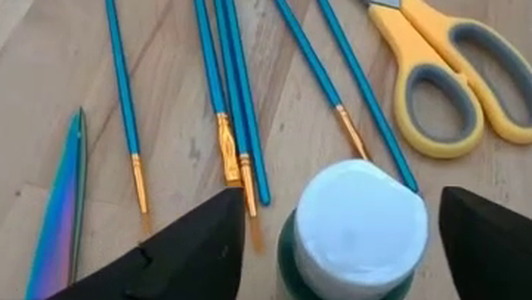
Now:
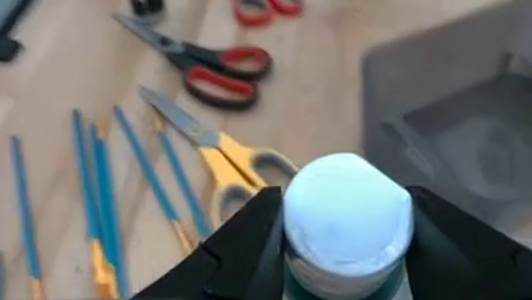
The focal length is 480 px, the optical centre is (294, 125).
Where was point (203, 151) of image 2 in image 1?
[377, 11]
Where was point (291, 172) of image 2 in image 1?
[507, 57]
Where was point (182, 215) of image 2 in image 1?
[346, 96]
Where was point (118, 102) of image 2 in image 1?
out of view
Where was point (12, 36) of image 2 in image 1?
out of view
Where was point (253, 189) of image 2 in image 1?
[457, 75]
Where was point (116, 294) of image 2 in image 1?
[254, 198]
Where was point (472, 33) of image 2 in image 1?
out of view
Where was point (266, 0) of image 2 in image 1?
out of view
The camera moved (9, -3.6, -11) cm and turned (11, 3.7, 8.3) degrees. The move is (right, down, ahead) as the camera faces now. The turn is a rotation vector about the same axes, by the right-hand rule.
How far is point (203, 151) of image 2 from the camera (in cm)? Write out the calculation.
Match in image 1: (377, 11)
Lens distortion: small
Corrected for the turn = (377, 11) rotated by (-11, -3.7, -8.3) degrees = (333, 97)
Disparity in x = 333 - 203 = 130 px
Pixels from centre = 333 - 294 = 39 px
Depth = (focal length · move right - pixels from centre · move ahead) / disparity = (480 · 9 - 39 · (-11)) / 130 = (4320 - (-429)) / 130 = 4749 / 130 = 36.5 cm
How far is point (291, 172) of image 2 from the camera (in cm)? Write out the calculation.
Match in image 1: (507, 57)
Lens distortion: small
Corrected for the turn = (507, 57) rotated by (-11, -3.7, -8.3) degrees = (463, 123)
Disparity in x = 463 - 291 = 172 px
Pixels from centre = 463 - 294 = 169 px
Depth = (focal length · move right - pixels from centre · move ahead) / disparity = (480 · 9 - 169 · (-11)) / 172 = (4320 - (-1859)) / 172 = 6179 / 172 = 35.9 cm
